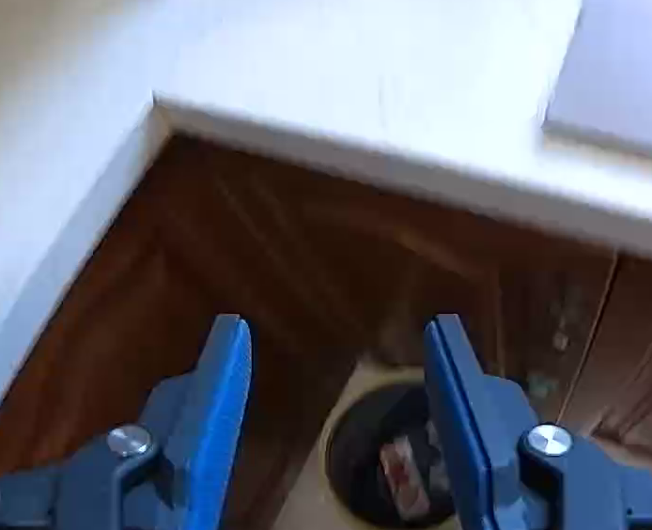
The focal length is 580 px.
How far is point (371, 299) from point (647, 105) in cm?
40.9

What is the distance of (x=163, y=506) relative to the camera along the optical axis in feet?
0.250

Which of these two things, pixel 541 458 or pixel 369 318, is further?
pixel 369 318

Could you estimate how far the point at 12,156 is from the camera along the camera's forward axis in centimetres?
44.2

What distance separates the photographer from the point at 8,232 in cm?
39.7

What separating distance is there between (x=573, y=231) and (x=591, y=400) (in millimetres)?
396

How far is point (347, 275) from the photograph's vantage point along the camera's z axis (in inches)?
24.04

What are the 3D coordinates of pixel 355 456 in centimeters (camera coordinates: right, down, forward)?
(4.5, 30.2, 87.3)

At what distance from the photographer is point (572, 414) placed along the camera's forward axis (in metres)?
0.685

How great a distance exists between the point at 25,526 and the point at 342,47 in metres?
0.364

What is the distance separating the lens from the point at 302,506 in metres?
0.973

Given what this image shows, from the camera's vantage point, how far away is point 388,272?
53.0 centimetres

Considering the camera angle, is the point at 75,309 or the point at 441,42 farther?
the point at 75,309

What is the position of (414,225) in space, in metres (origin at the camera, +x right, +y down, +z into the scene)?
(0.062, -0.027, 0.401)

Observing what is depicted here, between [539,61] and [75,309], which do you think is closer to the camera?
[539,61]

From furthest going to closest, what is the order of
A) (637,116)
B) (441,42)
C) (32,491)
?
(441,42), (637,116), (32,491)

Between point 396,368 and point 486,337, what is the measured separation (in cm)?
43.1

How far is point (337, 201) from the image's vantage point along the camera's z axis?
1.439ft

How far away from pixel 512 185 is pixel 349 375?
2.521 feet

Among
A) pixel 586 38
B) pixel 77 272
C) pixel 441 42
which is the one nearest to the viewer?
pixel 586 38

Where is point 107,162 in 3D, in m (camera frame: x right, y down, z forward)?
(-0.161, -0.072, 0.398)

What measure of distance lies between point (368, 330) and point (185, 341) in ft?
0.930

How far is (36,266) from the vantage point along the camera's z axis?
1.222 feet
